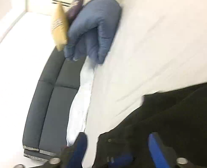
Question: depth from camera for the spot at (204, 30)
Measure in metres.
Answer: Depth: 0.231 m.

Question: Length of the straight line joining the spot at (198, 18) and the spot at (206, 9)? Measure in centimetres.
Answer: 4.0 cm or so.

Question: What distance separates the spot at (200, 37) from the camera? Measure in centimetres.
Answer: Depth: 24.1 cm.

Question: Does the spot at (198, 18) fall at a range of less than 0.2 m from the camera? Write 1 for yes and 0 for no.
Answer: 0

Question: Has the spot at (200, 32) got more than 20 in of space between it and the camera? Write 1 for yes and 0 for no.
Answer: 0

